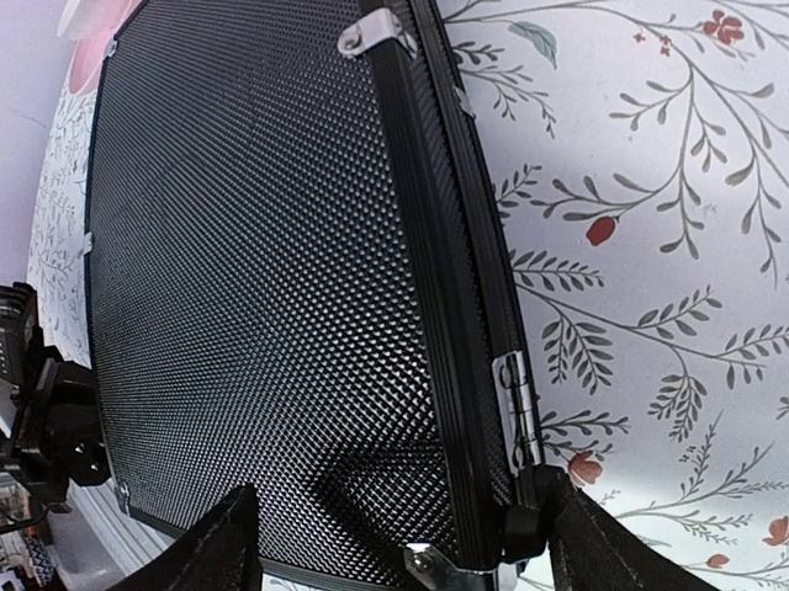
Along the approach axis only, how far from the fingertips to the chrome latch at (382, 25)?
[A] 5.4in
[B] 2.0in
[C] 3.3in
[B]
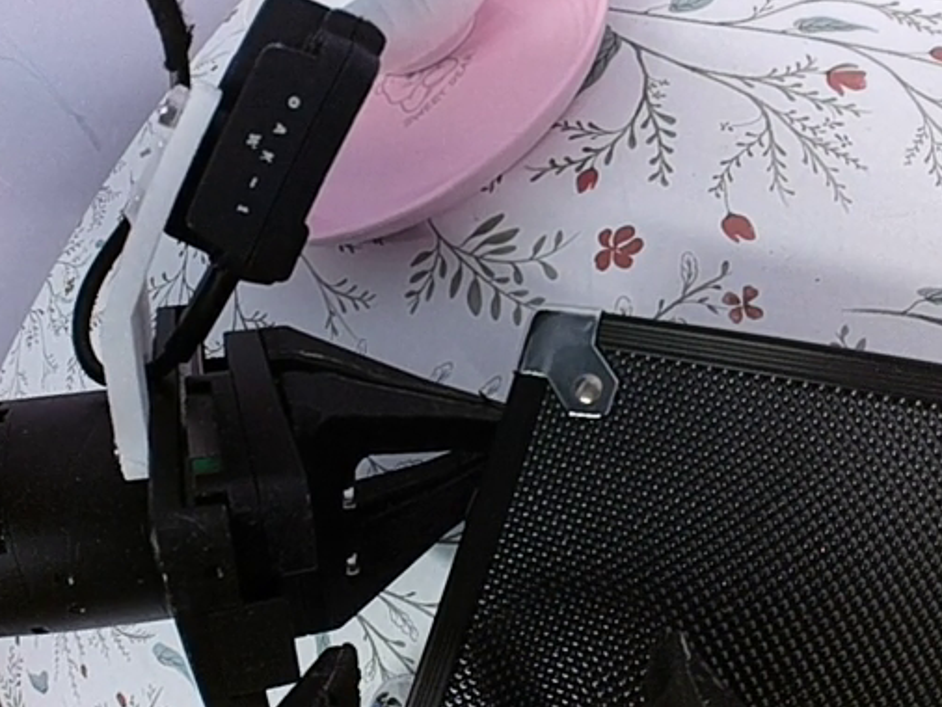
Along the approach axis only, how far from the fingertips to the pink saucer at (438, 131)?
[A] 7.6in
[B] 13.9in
[A]
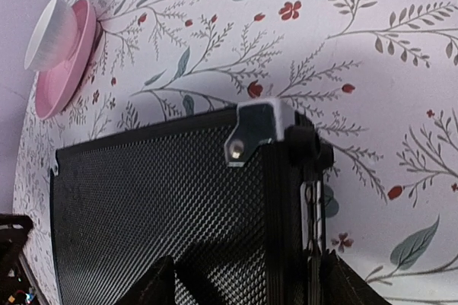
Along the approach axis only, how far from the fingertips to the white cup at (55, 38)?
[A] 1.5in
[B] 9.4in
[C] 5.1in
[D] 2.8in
[B]
